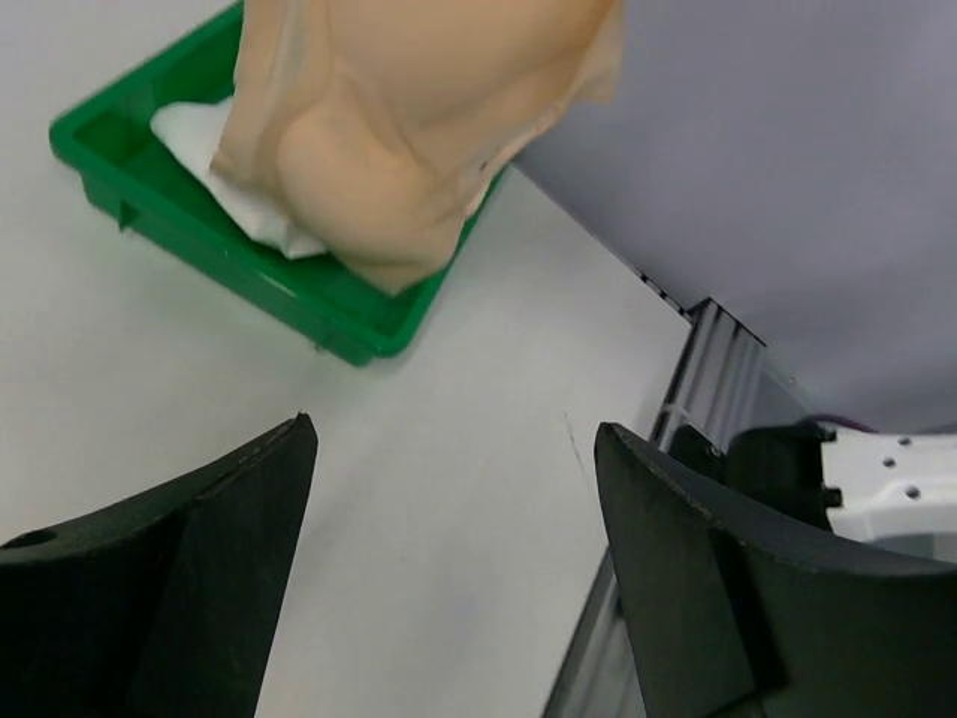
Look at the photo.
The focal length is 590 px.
- Which way is the green tray @ <204, 246> from the fingertips, left or right, and how far? Report lengths in cm. A rough figure will do.
- 16 centimeters to the left, roughly.
- Please report the distance between the fingertips and the white cloth @ <187, 127>. Report lengths in cm. A rough figure will do.
- It measures 37 centimeters.
- how far do the fingers have to go forward to get to the green tray @ <204, 246>
Report lengths in cm. A rough figure will do.
- Still 20 centimeters.
